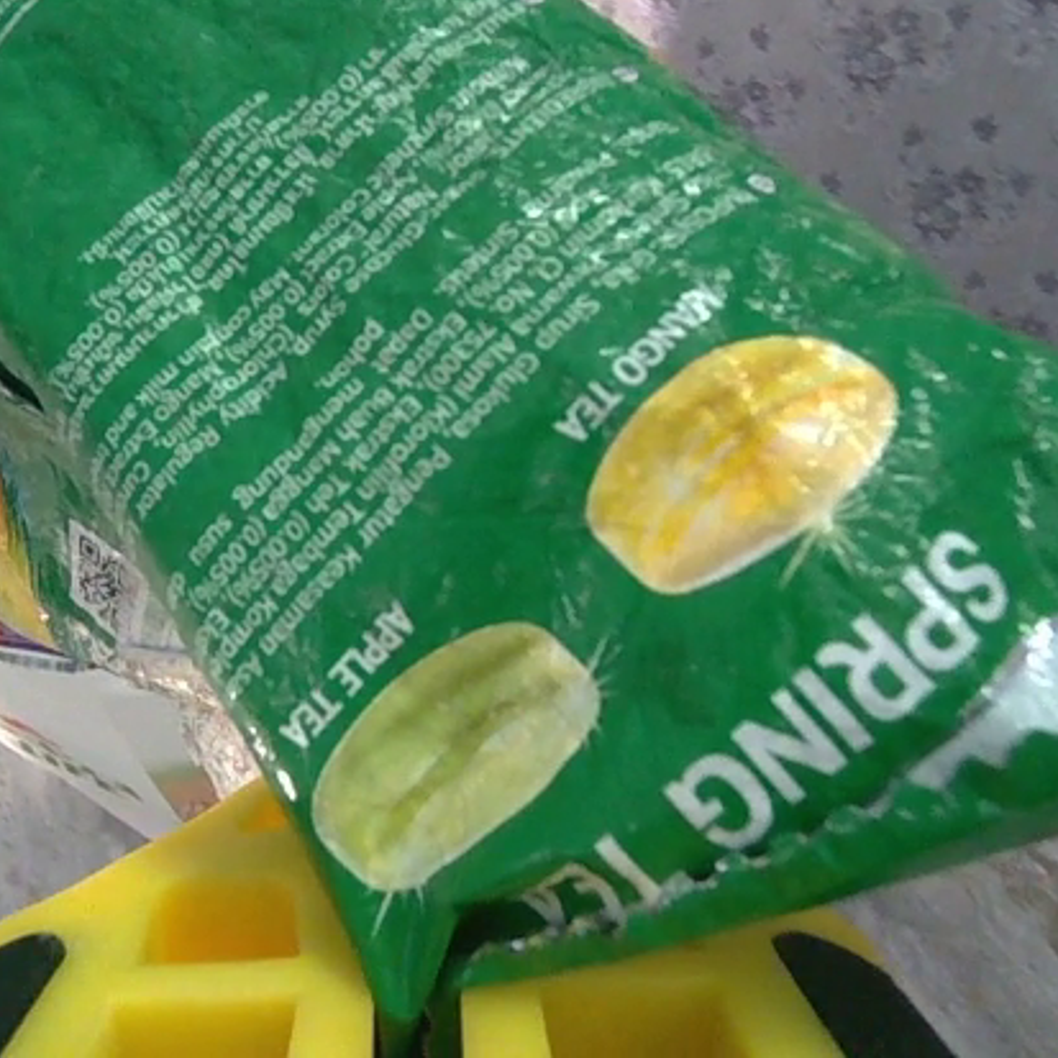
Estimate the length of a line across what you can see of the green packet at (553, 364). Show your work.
Actual size: about 5.5 cm
Edges: (258, 766), (727, 128)
Size in the image = sqrt((727 - 258)^2 + (766 - 128)^2) = 792 px
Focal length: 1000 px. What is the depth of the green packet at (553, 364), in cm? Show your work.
Depth = focal length * actual size / size in the image = 1000 * 5.5 / 792 = 6.9 cm
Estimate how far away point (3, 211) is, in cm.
8.2
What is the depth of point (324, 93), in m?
0.07
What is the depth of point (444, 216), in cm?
6.9
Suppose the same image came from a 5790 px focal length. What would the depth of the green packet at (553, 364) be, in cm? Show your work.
Depth = focal length * actual size / size in the image = 5790 * 5.5 / 792 = 40.2 cm
